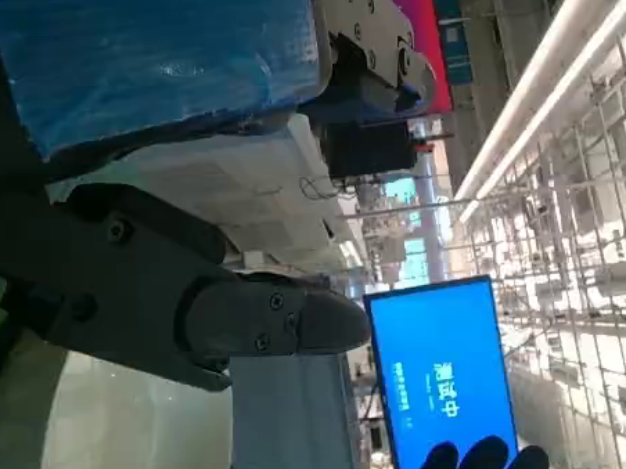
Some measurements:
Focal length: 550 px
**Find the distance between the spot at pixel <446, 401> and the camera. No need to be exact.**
Estimated at 133 cm.

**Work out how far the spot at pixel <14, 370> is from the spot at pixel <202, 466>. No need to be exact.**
Roughly 23 cm.

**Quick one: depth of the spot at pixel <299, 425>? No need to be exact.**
Looks like 108 cm.

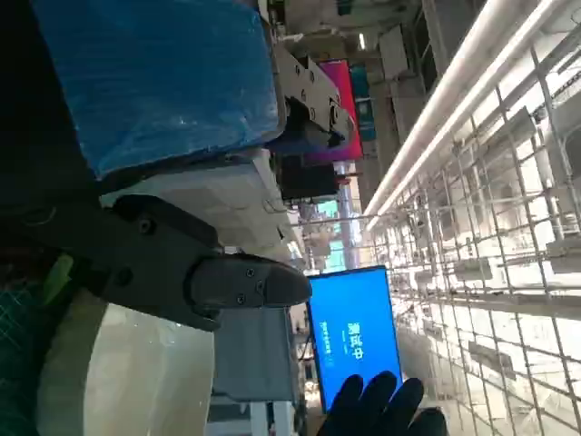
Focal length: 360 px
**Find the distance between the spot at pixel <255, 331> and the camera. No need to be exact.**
Estimated at 108 cm.

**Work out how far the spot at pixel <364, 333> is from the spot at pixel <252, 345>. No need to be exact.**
Roughly 47 cm.

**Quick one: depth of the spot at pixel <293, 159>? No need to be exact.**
Looks like 250 cm.

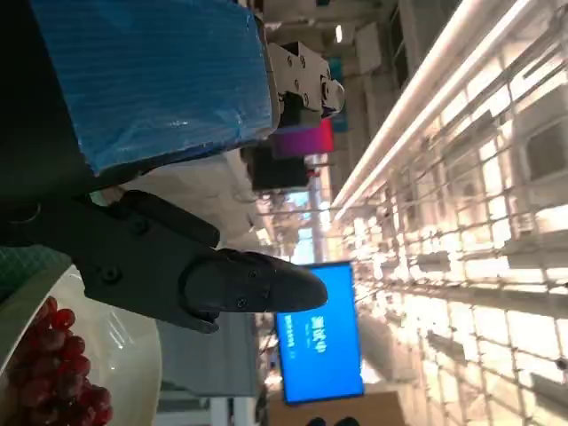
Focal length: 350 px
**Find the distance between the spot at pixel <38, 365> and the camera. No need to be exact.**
Estimated at 24 cm.

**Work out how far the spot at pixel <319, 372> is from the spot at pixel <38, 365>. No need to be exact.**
Roughly 121 cm.

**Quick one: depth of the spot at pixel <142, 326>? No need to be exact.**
Looks like 40 cm.

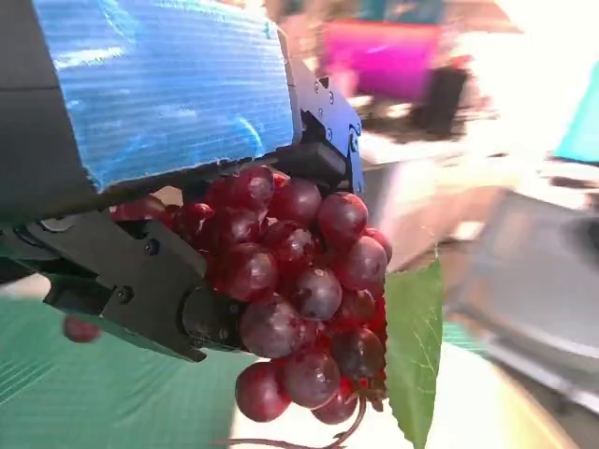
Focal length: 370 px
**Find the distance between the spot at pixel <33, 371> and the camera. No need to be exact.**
Estimated at 32 cm.

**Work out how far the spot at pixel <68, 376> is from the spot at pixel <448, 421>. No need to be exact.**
Roughly 34 cm.

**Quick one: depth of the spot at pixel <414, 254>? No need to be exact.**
Looks like 222 cm.

